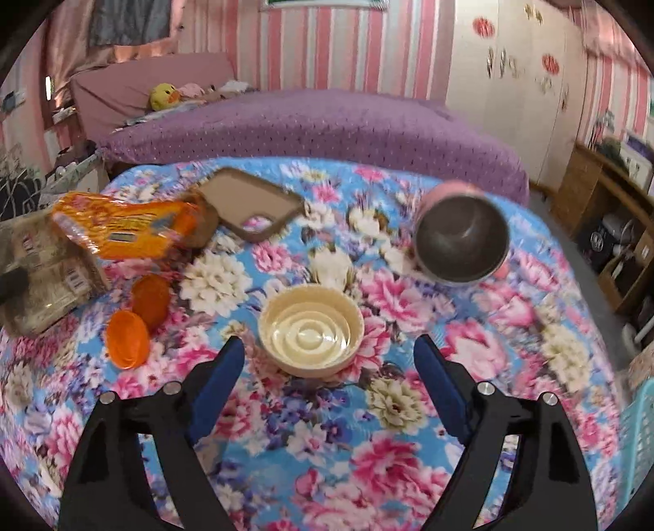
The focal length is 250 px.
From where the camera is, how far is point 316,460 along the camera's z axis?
0.097 m

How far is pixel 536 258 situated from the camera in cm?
20.3

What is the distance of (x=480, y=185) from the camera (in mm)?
745

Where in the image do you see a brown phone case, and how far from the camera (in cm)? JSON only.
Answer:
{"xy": [254, 204], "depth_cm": 24.5}

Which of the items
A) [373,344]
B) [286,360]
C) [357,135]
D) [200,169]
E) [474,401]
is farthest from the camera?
[357,135]

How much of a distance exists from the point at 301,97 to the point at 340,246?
4.688 feet

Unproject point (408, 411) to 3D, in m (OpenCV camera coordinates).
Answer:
(0.044, 0.078, 0.117)

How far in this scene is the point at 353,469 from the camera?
0.093m

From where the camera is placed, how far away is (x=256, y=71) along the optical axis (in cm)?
206.2

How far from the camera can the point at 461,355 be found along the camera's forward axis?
14.0 centimetres

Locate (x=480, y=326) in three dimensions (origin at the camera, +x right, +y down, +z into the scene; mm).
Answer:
(112, 43, 156)

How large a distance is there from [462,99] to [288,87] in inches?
69.41

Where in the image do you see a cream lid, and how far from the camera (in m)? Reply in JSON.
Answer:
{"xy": [311, 341], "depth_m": 0.134}

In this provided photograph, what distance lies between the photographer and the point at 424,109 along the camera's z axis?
3.810 ft

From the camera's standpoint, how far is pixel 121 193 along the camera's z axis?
0.911 ft

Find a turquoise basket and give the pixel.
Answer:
(638, 441)

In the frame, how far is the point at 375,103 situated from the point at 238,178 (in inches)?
44.09

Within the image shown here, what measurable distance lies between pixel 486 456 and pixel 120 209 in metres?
0.270

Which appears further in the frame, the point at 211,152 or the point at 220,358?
the point at 211,152

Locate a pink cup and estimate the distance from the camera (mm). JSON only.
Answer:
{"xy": [462, 237], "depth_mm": 188}

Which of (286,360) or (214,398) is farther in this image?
(286,360)
